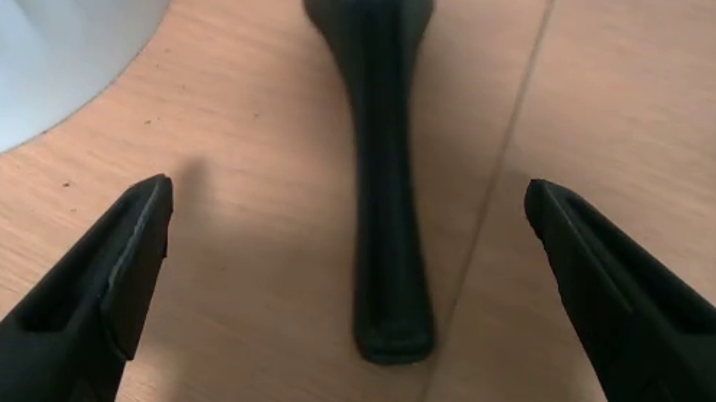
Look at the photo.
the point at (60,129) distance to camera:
157 mm
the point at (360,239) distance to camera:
143 mm
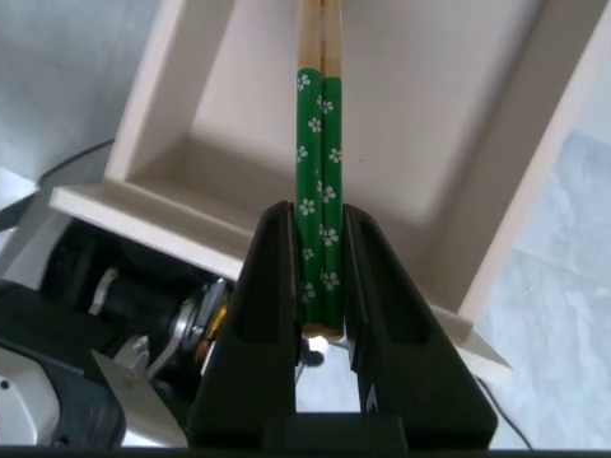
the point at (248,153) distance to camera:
521 mm
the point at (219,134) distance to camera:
516 mm
